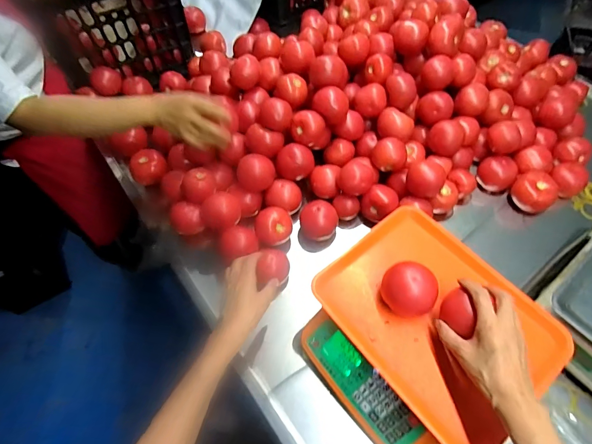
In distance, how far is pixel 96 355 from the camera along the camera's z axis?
1.317 m

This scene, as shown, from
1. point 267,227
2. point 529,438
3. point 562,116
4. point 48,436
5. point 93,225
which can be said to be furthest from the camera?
point 48,436

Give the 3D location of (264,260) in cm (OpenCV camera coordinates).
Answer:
(-5.5, 6.7, 58.6)

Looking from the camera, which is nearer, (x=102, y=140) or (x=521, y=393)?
(x=521, y=393)

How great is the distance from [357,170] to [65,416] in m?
1.356

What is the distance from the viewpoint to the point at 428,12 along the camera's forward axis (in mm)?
712

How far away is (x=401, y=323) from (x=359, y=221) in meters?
0.277

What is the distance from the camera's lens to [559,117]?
714 mm

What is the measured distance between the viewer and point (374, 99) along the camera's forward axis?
0.701 metres

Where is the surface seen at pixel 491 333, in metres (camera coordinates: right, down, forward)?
(0.221, 0.126, 0.382)

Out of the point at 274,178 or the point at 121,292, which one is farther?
the point at 121,292

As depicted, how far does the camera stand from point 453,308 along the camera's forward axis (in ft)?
1.446

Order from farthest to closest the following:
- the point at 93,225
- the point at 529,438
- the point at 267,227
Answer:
the point at 93,225 → the point at 267,227 → the point at 529,438

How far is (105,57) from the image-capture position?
0.813 m

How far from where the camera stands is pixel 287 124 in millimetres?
654

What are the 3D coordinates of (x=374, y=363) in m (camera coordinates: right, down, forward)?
(0.102, 0.184, 0.438)

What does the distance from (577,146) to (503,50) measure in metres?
0.288

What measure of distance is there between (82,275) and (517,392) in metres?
1.541

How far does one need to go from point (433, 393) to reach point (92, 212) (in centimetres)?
99.9

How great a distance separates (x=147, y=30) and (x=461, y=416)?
0.992 metres

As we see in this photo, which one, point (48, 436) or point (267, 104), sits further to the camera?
point (48, 436)

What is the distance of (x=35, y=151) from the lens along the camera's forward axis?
0.746m

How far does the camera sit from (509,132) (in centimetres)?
66.5
